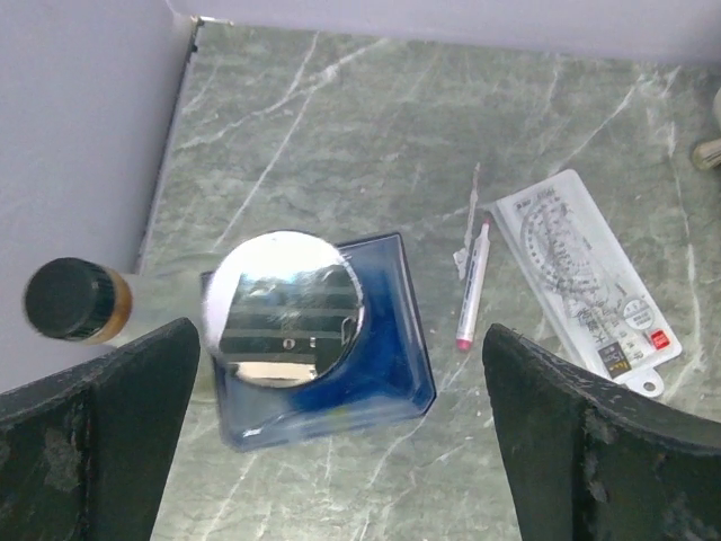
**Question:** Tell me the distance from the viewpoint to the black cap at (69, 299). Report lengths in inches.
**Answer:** 6.4

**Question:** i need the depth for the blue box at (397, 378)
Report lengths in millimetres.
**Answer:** 135

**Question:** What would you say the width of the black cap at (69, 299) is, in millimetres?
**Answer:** 29

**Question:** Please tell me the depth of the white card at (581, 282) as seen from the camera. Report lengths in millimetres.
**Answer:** 397

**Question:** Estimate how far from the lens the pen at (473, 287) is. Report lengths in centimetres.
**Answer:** 39.8

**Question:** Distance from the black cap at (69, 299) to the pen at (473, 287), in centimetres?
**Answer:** 30.3

